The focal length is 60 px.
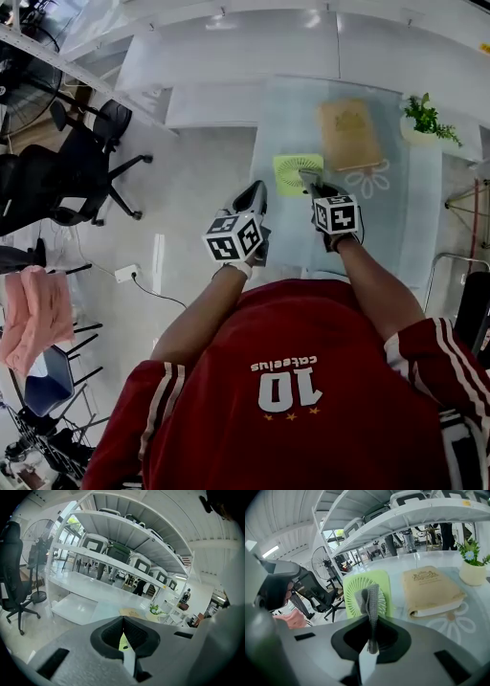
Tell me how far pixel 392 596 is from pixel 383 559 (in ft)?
2.784

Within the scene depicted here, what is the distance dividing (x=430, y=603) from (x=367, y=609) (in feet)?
0.458

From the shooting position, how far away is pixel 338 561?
357.2 centimetres

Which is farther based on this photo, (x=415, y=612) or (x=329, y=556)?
(x=329, y=556)

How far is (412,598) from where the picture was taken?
0.143 meters

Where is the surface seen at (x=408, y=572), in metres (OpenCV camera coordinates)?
(0.184, -0.070, 0.250)

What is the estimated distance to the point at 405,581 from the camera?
0.702ft

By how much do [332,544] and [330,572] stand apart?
2.101m

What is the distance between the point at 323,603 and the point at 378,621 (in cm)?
116.1

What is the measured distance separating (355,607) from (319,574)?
11.989 ft

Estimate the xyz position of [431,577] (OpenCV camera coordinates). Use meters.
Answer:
(0.218, -0.033, 0.155)

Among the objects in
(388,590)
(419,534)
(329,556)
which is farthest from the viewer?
(419,534)

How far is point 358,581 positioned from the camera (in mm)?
142

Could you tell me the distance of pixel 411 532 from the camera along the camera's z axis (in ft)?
5.340

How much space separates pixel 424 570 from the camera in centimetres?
20.0

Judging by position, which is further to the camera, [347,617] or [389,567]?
[389,567]

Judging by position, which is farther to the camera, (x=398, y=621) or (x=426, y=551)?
(x=426, y=551)

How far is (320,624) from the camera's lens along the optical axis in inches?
51.04

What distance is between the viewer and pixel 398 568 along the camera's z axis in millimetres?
449

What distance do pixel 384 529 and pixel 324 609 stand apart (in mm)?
1468

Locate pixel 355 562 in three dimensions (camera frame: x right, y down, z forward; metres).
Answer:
(-0.883, -1.917, 4.539)

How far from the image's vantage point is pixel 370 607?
9.4cm

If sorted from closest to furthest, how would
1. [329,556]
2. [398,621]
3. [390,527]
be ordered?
[398,621] → [390,527] → [329,556]
